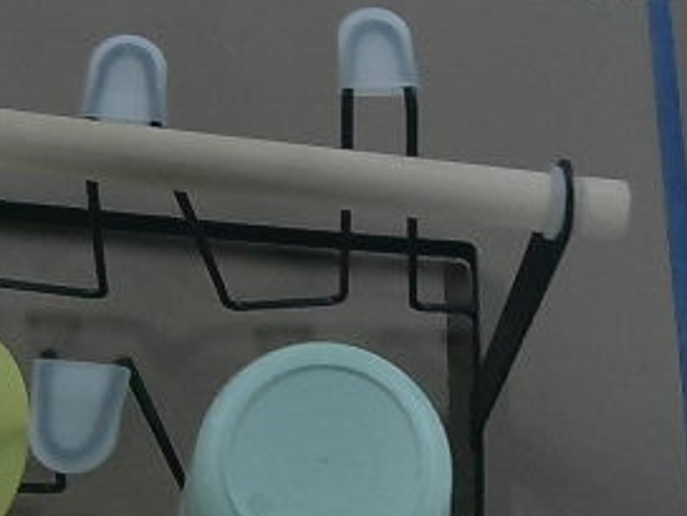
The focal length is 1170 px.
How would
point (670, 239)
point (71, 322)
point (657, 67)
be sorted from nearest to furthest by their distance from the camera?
point (71, 322), point (670, 239), point (657, 67)

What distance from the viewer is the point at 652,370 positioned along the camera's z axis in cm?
44.0

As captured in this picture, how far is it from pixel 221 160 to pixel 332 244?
0.175 meters

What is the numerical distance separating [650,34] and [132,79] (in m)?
0.283

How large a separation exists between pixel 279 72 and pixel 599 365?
17.6 centimetres

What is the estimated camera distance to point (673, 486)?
422 mm

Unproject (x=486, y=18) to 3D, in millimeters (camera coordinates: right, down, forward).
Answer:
(61, -103, 501)

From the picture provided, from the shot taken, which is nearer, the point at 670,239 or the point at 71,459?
the point at 71,459

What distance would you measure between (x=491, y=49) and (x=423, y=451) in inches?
10.60

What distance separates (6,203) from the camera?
0.446m

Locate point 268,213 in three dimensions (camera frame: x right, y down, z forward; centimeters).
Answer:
(-2.9, -1.7, 45.8)

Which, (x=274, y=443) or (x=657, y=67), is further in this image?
(x=657, y=67)

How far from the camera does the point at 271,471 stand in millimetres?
261

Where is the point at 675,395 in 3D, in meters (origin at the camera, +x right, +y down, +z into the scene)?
(0.124, 0.051, 0.436)

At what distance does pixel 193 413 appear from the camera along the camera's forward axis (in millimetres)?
419

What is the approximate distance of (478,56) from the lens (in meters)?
0.493

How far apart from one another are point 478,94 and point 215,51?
0.111m

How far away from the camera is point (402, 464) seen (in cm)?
26.3

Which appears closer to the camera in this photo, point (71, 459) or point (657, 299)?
point (71, 459)

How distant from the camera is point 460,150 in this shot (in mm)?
475

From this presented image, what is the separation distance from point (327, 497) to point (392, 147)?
236mm

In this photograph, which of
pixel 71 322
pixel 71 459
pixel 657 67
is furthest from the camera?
pixel 657 67

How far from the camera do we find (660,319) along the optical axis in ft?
1.469
